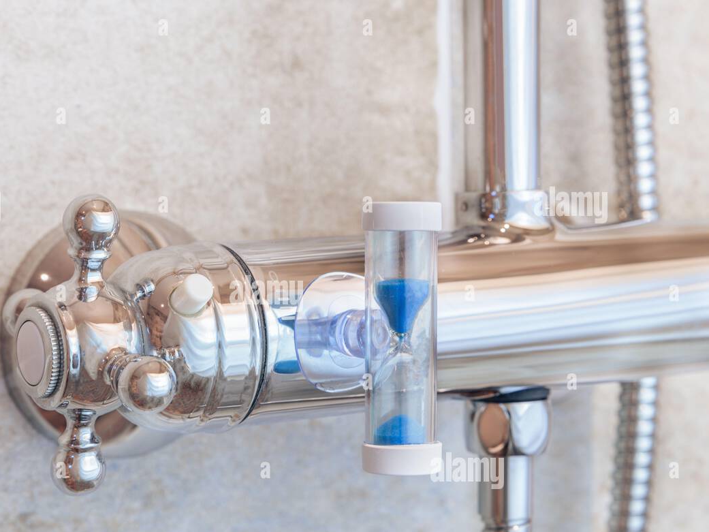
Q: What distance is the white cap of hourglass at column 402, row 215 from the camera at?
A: 438 mm
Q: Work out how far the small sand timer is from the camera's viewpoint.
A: 449 mm
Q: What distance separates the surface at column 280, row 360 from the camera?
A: 460 mm
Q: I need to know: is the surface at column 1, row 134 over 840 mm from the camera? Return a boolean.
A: false
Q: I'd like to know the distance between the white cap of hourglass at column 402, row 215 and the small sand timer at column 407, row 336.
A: 40 mm
